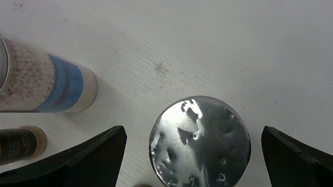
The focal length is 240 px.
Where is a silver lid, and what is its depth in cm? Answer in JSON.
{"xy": [199, 155], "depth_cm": 12.9}
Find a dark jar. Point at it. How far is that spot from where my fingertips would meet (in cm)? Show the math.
Where the fingertips would meet: pixel (192, 131), depth ~ 14.9 cm
Dark jar: pixel (18, 144), depth ~ 23.9 cm
Forward = object depth - fingertip depth = 23.9 - 14.9 = 9.0 cm
Right of the fingertips ~ -17.6 cm
Down from the fingertips ~ 2.7 cm
Straight-line distance = sqrt(forward**2 + right**2 + down**2) = sqrt(9.0**2 + (-17.6)**2 + 2.7**2) = 20.0 cm
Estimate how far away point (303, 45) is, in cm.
28.1
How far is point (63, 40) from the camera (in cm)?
28.6
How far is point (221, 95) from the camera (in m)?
0.279
